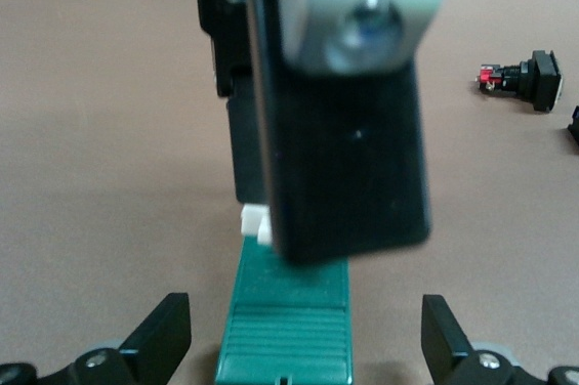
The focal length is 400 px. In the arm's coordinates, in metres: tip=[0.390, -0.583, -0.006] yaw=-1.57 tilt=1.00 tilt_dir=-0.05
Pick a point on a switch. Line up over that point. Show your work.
Switch: at (288, 336)
Spot straight below the gripper: (306, 317)
Gap right in the picture ~ -0.005 m
Gap up in the picture ~ -0.022 m
Picture right, in the arm's axes = (cos(yaw), sin(yaw)) = (cos(-1.57), sin(-1.57)) = (0.001, -1.000)
Picture up, in the arm's axes = (-sin(yaw), cos(yaw)) = (1.000, 0.001)
Move = gap right * picture right + gap up * picture up = -0.005 * (0.001, -1.000) + (-0.022) * (1.000, 0.001) = (-0.022, 0.005) m
Target = tip + move = (0.390, -0.583) + (-0.022, 0.005) = (0.368, -0.578) m
Distance to move = sqrt((-0.022)**2 + 0.005**2) = 0.023 m
Lined up already (within 0.02 m)? 0.023 >= 0.02, so no
